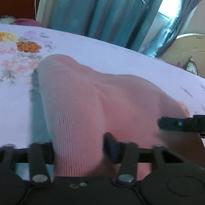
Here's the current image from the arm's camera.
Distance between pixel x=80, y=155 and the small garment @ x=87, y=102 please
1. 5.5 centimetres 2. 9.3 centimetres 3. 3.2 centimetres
1
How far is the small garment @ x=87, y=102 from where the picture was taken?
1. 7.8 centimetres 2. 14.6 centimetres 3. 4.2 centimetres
2
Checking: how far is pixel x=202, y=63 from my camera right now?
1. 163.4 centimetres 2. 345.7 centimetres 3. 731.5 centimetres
1
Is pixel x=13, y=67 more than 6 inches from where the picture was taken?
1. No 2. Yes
2
